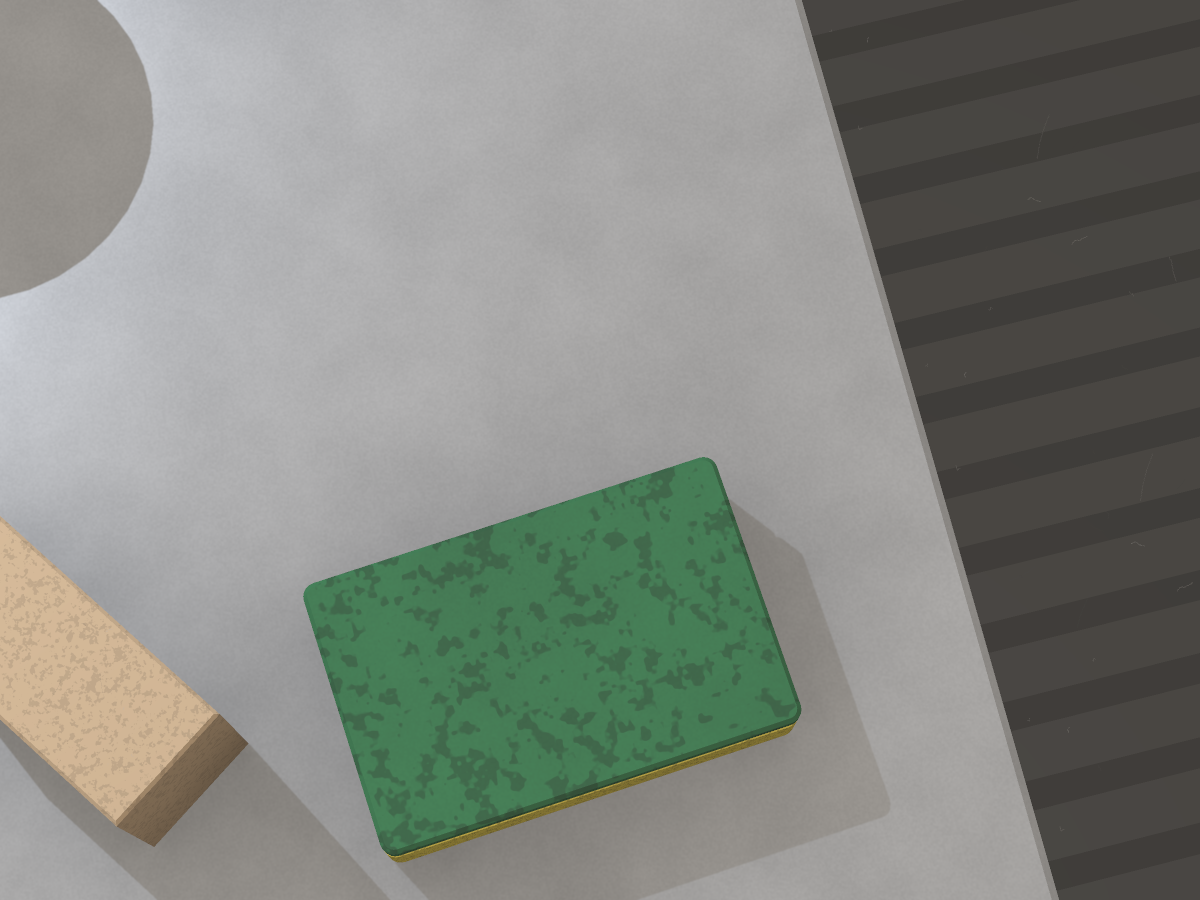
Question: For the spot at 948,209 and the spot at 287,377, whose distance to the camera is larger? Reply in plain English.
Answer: Farther: the spot at 948,209

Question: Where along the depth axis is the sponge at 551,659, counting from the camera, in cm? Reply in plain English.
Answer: That's 60.6 cm.

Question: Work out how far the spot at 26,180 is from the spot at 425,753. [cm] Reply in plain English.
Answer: Roughly 17.4 cm.

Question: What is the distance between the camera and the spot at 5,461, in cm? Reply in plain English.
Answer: 64.1 cm from the camera.

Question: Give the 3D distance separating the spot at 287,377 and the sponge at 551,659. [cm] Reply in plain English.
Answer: Around 9.8 cm.

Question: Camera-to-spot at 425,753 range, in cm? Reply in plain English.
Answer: I'd say 60.1 cm.

